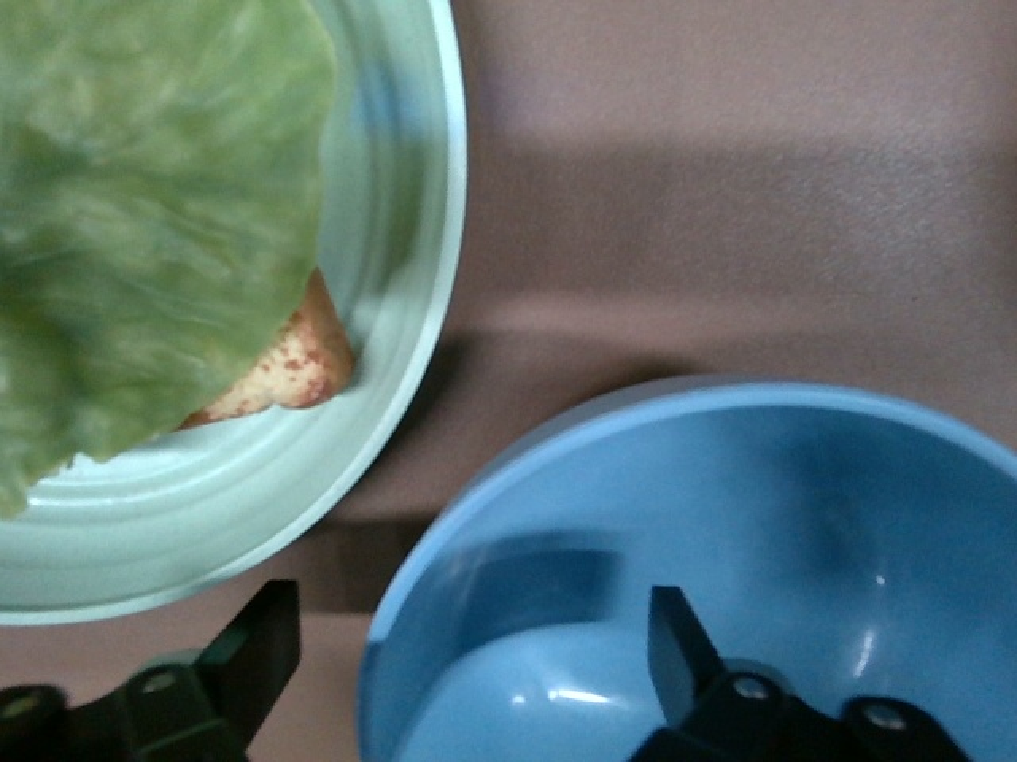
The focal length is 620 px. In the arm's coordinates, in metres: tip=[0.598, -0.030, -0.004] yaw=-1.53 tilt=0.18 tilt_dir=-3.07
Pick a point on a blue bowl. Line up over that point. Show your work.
Blue bowl: at (763, 542)
Where the gripper would land: (474, 620)
Offset right in the image: about 0.073 m
Offset up in the image: about 0.025 m
Image right, in the arm's axes = (cos(yaw), sin(yaw)) = (cos(-1.53), sin(-1.53)) = (0.041, -0.999)
Image up, in the arm's axes = (-sin(yaw), cos(yaw)) = (0.999, 0.041)
Move = offset right * image right + offset up * image up = 0.073 * (0.041, -0.999) + 0.025 * (0.999, 0.041) = (0.028, -0.072) m
Target = tip + move = (0.598, -0.030) + (0.028, -0.072) = (0.626, -0.102) m
Length of the move = sqrt(0.028^2 + (-0.072)^2) = 0.077 m
Already lined up (within 0.02 m)? 0.077 >= 0.02, so no
